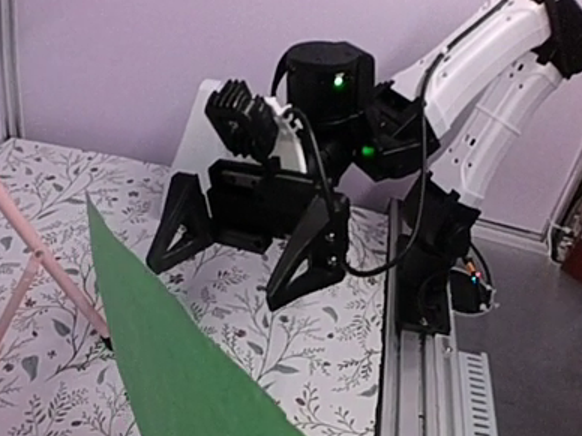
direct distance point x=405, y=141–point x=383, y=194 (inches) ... 16.5
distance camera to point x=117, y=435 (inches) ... 16.6
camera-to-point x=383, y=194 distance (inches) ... 33.9
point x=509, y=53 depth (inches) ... 18.2
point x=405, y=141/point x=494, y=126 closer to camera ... point x=405, y=141
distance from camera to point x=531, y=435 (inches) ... 18.7
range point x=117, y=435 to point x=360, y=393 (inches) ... 9.8
